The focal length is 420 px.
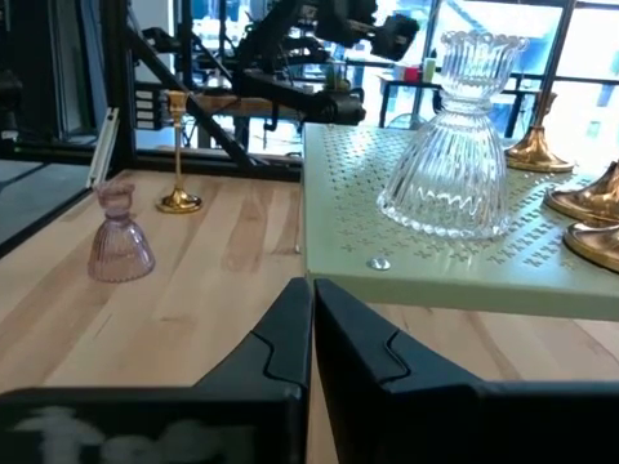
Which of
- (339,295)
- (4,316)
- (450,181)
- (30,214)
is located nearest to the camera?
(339,295)

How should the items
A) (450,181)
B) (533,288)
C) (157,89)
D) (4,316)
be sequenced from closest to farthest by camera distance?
(533,288) < (450,181) < (4,316) < (157,89)

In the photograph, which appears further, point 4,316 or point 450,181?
point 4,316

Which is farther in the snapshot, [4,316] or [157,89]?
[157,89]

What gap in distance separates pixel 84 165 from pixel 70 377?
568 millimetres

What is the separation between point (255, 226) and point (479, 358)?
32.5cm

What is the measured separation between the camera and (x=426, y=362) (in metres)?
0.066

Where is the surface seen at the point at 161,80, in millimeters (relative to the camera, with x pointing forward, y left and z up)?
(679, 245, 251)

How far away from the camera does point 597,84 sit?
4.063 meters

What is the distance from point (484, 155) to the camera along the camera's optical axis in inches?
8.42

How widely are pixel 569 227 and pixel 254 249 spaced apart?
1.175 ft

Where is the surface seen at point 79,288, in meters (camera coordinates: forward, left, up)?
(0.401, 0.229, -0.056)

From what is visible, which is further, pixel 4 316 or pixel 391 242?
pixel 4 316

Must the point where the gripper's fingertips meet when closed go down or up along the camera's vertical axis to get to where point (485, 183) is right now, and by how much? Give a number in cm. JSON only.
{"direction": "up", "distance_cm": 4.3}

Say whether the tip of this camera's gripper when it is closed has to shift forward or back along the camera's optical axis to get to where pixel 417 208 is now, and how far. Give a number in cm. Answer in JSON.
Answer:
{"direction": "forward", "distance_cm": 10.9}

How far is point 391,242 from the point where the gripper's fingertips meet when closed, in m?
0.091

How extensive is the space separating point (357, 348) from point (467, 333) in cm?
36.0

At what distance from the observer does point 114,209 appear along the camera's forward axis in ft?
1.345

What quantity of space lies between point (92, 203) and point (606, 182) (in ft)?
1.976

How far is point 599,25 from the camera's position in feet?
12.846

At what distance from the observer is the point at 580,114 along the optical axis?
4.150 metres

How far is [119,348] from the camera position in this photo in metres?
0.331

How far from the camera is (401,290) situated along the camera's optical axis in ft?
0.547

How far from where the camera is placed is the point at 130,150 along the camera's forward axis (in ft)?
2.443

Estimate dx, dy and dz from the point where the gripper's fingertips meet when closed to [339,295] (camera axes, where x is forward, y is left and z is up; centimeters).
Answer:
(-1.5, -0.4, 0.5)

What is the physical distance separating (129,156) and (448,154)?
0.671 meters

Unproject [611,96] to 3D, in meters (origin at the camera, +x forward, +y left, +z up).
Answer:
(4.065, -2.803, 1.265)
